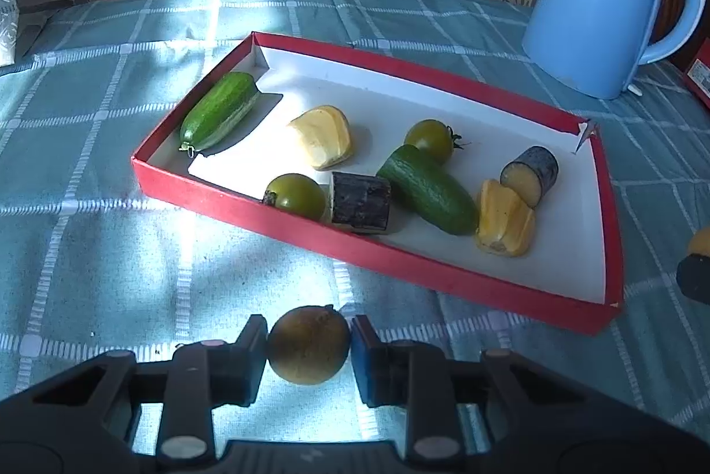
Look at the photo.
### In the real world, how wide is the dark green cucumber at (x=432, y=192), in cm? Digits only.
3.2

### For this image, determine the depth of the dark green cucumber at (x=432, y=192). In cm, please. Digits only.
25.4

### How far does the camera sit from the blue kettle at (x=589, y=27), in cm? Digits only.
37.7

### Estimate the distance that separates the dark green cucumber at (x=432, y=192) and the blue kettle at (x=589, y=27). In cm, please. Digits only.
33.5

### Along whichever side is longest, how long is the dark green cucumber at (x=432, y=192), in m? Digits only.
0.070

